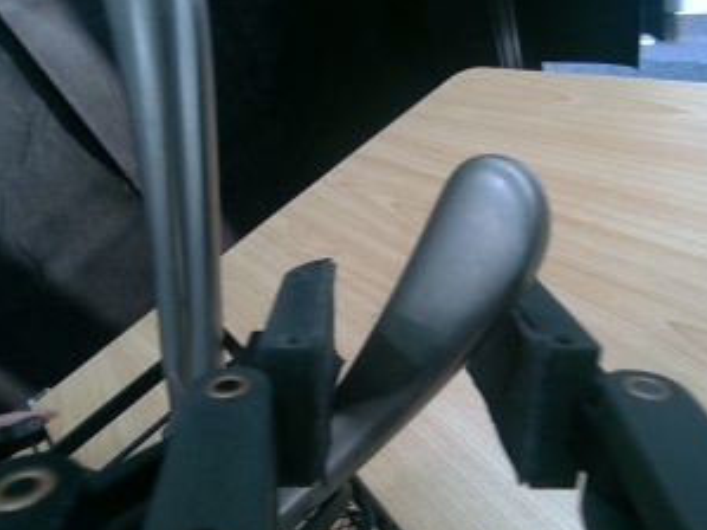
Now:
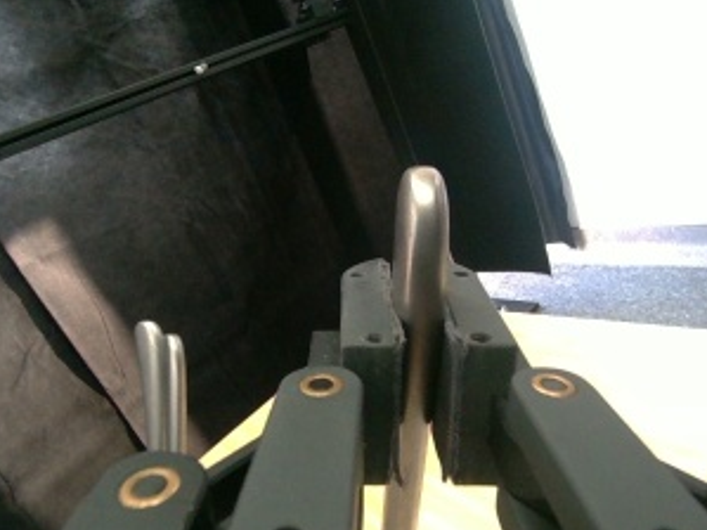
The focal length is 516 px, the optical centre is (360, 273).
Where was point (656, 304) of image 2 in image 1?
out of view
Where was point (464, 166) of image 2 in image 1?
out of view
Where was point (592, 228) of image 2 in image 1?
[692, 14]
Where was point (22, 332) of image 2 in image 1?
[20, 98]
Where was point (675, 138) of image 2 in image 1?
out of view
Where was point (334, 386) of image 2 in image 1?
on the gripper
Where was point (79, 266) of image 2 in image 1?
[74, 19]
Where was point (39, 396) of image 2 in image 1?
[51, 173]
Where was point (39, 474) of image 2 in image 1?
[64, 255]
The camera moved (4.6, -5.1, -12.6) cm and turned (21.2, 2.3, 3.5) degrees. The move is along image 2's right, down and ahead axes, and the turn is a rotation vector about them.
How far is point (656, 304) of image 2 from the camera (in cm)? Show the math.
Same point in image 1: out of view, so can't triangulate
Depth by eye ≈ 147.6 cm
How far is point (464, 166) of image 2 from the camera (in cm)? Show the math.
Same point in image 1: out of view, so can't triangulate
Depth by eye ≈ 146.0 cm
